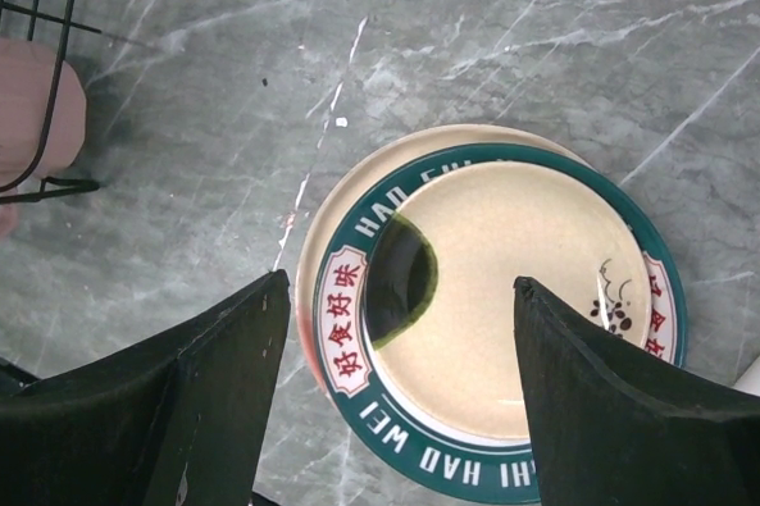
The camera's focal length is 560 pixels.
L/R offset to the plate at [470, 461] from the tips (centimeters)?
Right by 3.6 cm.
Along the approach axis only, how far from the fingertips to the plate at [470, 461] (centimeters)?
1.5 cm.
